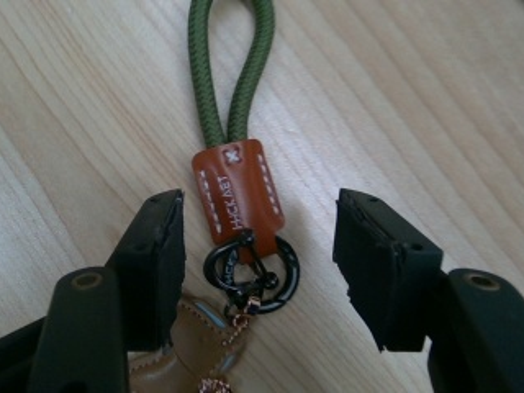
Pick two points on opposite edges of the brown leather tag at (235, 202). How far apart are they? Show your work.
Physical size ≈ 2.5 cm
Opposite edges: (204, 212), (275, 191)
Apparent size = √((275 - 204)² + (212 - 191)²) = 74 px
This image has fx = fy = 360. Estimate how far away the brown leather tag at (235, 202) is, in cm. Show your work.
Distance = focal length × physical size / apparent size = 360 × 2.5 / 74 = 12.2 cm
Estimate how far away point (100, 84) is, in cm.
12.9
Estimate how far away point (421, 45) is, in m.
0.134
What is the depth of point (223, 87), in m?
0.131
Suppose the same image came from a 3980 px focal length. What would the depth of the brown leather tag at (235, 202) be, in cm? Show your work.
Distance = focal length × physical size / apparent size = 3980 × 2.5 / 74 = 134.5 cm
